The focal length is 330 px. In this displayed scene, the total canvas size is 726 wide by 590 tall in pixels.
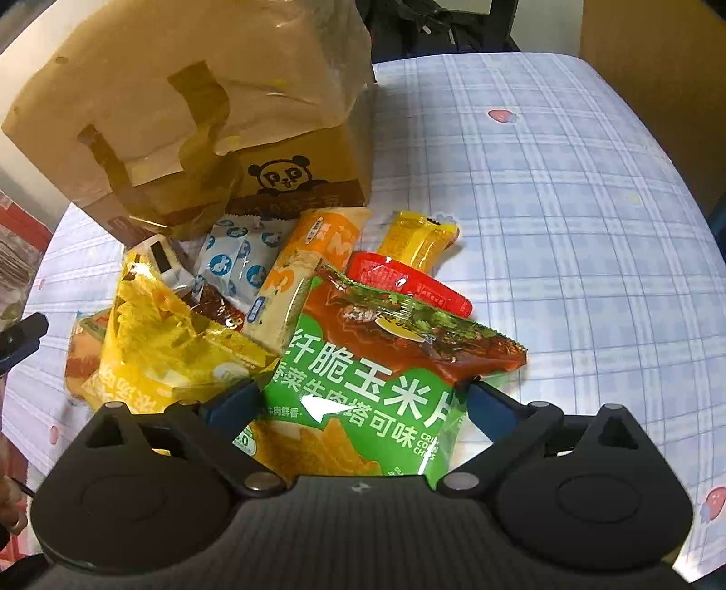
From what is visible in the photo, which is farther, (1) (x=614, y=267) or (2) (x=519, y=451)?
(1) (x=614, y=267)

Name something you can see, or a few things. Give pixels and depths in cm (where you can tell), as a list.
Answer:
- yellow foil bag (154,345)
- orange wafer pack (300,277): 20.6 cm
- taped cardboard box (191,105): 16.3 cm
- yellow bar (418,236): 21.7 cm
- green corn chip bag (363,390)
- red packet (409,282)

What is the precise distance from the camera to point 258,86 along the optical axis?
155mm

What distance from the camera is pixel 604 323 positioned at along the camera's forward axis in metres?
0.174

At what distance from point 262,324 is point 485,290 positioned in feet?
0.463

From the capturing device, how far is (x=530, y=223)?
21.8cm

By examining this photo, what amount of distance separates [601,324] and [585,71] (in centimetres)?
37.4

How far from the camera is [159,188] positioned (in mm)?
223

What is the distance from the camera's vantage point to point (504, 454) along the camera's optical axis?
62 millimetres

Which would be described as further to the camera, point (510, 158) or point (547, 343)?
point (510, 158)

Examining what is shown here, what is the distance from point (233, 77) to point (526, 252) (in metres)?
0.213

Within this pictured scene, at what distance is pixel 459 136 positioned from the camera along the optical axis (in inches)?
10.80

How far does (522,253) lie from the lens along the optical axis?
21.1 centimetres

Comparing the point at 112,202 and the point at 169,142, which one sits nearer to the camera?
the point at 169,142

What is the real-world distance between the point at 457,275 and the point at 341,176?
0.344 ft

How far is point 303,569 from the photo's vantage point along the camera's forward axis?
3.4cm

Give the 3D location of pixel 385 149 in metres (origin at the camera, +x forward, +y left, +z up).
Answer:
(0.287, -0.022, 0.137)

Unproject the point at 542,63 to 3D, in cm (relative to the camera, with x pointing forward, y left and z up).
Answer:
(31.5, -23.8, 31.2)
